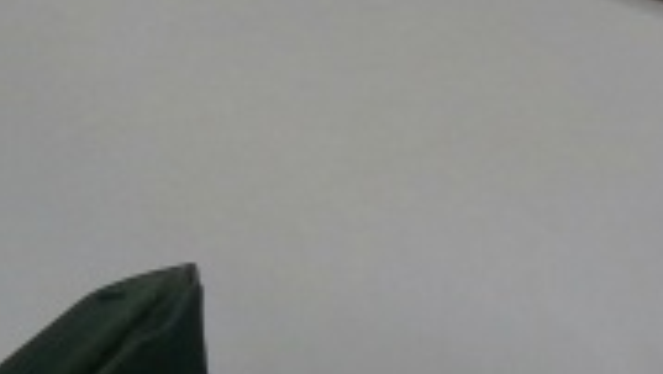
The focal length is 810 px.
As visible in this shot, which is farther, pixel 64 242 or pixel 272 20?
pixel 272 20

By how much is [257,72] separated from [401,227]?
77 millimetres

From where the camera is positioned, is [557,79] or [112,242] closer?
[112,242]

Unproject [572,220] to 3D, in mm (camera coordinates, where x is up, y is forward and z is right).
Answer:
(-8, 198, 61)

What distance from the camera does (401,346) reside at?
171 millimetres

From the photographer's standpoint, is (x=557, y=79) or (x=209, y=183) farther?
(x=557, y=79)

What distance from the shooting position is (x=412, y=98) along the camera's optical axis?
0.24 m

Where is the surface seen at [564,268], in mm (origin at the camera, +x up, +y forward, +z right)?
(-19, 186, 56)

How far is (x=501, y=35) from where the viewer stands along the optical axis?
0.26m

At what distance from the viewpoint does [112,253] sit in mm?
195

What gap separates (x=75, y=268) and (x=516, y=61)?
0.14 metres

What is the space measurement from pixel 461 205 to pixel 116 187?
8.6 cm

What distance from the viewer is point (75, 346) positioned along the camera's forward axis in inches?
2.99

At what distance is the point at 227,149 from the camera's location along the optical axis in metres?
0.22

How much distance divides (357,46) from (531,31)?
0.06 m

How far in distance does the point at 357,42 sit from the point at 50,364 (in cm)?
19.9

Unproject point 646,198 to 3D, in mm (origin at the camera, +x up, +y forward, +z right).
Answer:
(-3, 203, 83)

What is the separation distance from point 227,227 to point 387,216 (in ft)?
0.13

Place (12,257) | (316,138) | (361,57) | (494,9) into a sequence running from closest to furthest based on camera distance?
(12,257)
(316,138)
(361,57)
(494,9)

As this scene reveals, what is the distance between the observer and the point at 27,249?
197mm

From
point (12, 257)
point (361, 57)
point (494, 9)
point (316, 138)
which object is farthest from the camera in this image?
point (494, 9)

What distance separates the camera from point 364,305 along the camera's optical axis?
0.18 meters

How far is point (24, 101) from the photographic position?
0.788 ft
